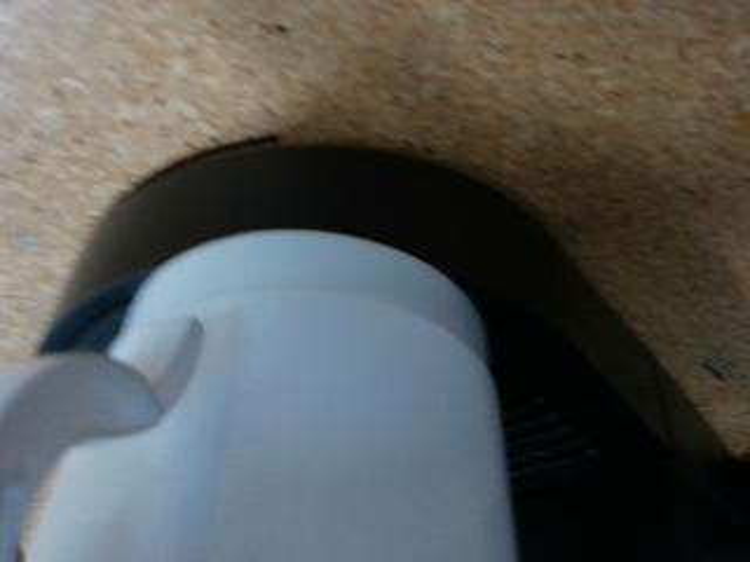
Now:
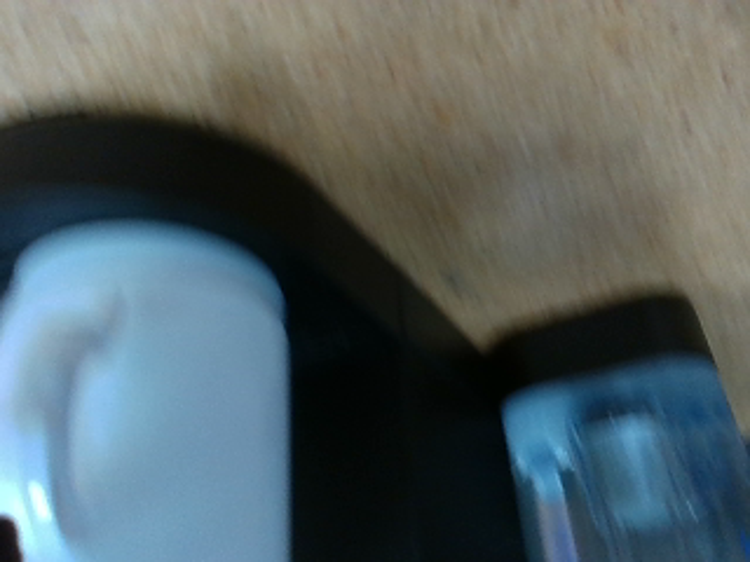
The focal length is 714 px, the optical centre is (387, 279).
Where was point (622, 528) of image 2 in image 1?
out of view
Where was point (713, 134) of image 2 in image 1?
out of view
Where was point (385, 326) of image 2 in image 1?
[652, 429]
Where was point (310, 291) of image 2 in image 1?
[560, 380]
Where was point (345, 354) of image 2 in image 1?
[589, 466]
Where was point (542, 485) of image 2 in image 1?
out of view
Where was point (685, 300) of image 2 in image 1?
out of view
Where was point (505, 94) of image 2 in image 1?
out of view
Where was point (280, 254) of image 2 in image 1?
[528, 328]
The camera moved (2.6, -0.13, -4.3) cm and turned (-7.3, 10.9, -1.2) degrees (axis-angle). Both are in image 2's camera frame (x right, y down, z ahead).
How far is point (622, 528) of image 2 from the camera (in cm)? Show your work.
Match in image 1: out of view, so can't triangulate
Depth by eye: about 23.9 cm
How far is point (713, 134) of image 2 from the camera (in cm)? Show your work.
Match in image 1: out of view, so can't triangulate
Depth by eye: about 19.1 cm
